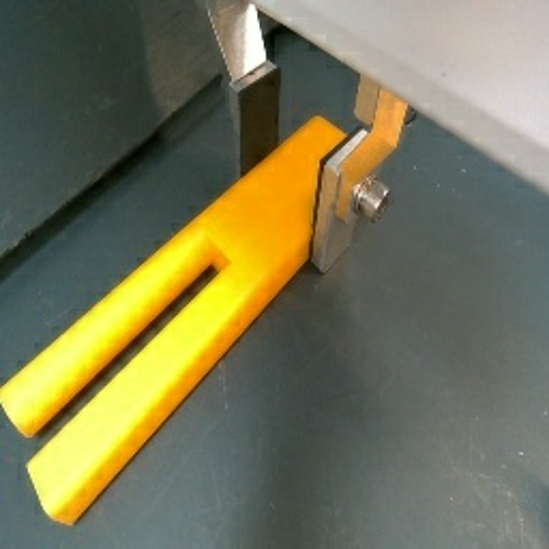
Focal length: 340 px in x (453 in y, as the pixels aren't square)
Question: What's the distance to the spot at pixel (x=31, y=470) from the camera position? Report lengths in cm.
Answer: 9.7 centimetres from the camera.

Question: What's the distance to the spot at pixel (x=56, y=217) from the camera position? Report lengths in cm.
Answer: 15.2 centimetres from the camera.

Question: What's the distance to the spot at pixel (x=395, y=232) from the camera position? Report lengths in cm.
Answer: 14.8 centimetres from the camera.

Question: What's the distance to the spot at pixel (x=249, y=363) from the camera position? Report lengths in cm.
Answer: 12.1 centimetres from the camera.

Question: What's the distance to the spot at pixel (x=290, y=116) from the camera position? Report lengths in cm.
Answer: 18.7 centimetres from the camera.

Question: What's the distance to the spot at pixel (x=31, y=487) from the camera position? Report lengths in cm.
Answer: 10.2 centimetres from the camera.

